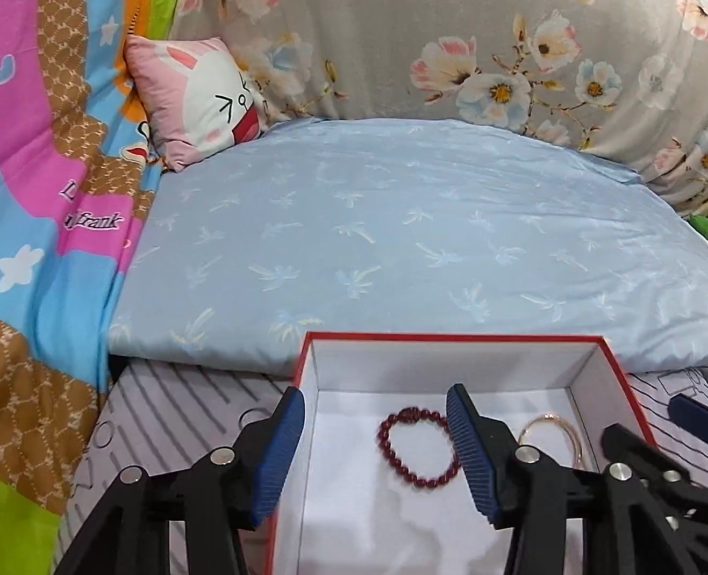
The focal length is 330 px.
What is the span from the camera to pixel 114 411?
0.709 ft

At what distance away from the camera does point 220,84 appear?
0.624m

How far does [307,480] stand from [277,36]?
0.961m

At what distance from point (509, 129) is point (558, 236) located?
2.053ft

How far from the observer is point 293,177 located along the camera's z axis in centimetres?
51.9

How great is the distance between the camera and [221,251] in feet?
1.115

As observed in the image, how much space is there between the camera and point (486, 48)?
0.660 meters

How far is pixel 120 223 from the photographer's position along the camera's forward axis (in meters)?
0.330

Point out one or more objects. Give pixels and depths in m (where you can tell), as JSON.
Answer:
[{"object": "open red box", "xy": [459, 339], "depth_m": 0.211}, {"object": "dark red bead bracelet", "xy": [416, 448]}, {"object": "pink rabbit pillow", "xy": [196, 96], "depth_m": 0.568}, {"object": "cartoon blanket", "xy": [24, 225]}, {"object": "light blue folded quilt", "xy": [400, 236], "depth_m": 0.370}, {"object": "thin gold bangle", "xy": [553, 435]}]

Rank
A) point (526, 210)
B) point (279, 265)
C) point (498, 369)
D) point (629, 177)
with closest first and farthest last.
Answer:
point (498, 369) → point (279, 265) → point (526, 210) → point (629, 177)

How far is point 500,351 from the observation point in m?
0.213

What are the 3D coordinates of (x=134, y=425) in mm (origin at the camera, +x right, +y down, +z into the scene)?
(-182, 109, 209)

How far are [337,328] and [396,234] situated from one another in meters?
0.163

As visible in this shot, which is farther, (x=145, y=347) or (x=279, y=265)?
(x=279, y=265)

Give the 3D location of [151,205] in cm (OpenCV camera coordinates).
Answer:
(-32.6, -13.5, 44.9)

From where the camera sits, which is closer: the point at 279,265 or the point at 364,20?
the point at 279,265

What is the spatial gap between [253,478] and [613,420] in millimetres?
243

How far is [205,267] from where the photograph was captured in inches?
12.45
